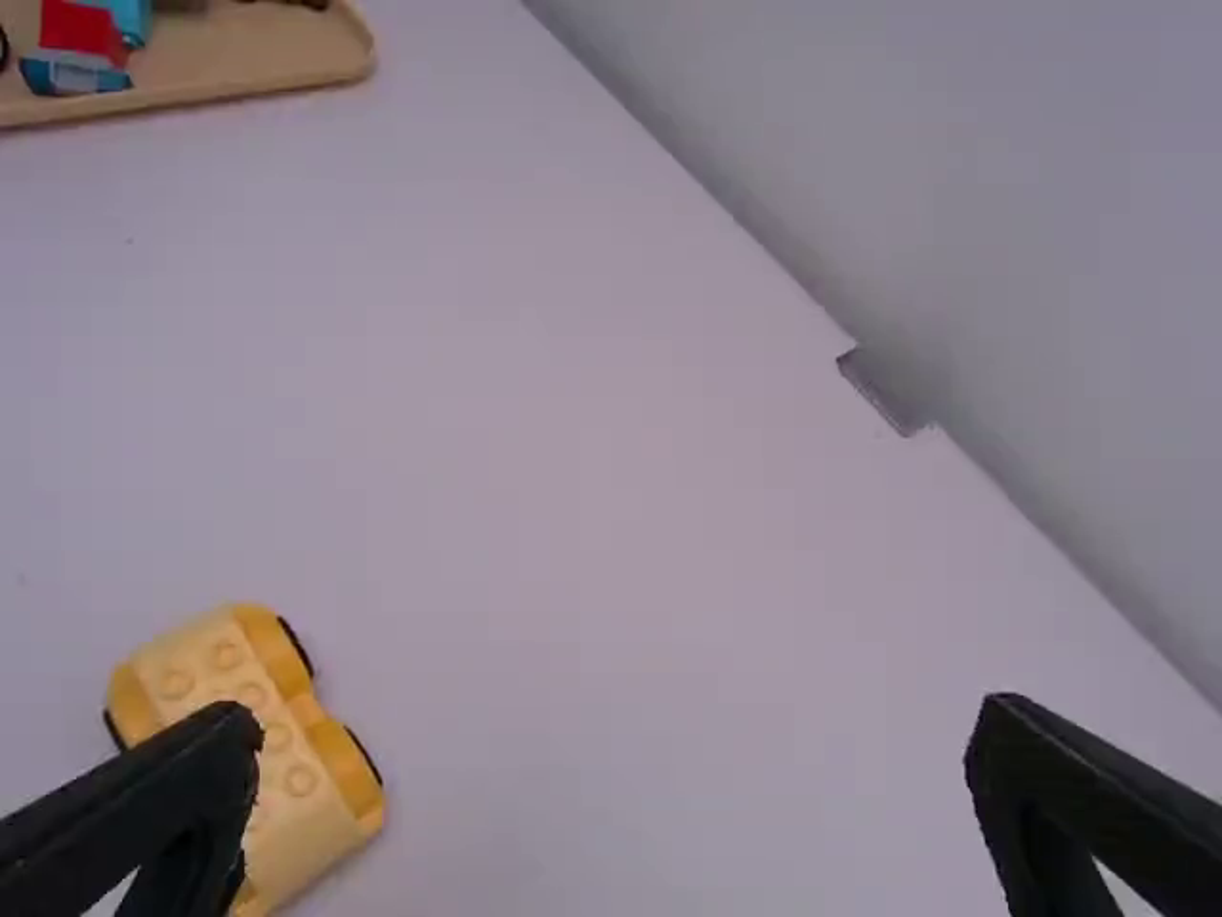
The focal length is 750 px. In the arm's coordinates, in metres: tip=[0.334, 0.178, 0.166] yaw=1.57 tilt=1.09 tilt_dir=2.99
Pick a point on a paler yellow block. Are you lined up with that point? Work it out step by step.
Paler yellow block: pixel (319, 807)
Spot straight below the gripper: (459, 903)
Offset right in the picture ≈ -0.049 m
Offset up in the picture ≈ 0.022 m
Picture right, in the arm's axes = (cos(yaw), sin(yaw)) = (cos(1.57), sin(1.57)) = (0.001, 1.000)
Picture up, in the arm's axes = (-sin(yaw), cos(yaw)) = (-1.000, 0.001)
Move = offset right * picture right + offset up * picture up = -0.049 * (0.001, 1.000) + 0.022 * (-1.000, 0.001) = (-0.022, -0.049) m
Goal = tip + move = (0.334, 0.178) + (-0.022, -0.049) = (0.312, 0.129) m
Distance to move = sqrt((-0.022)^2 + (-0.049)^2) = 0.054 m
Lined up (within 0.02 m)? 0.054 >= 0.02, so no
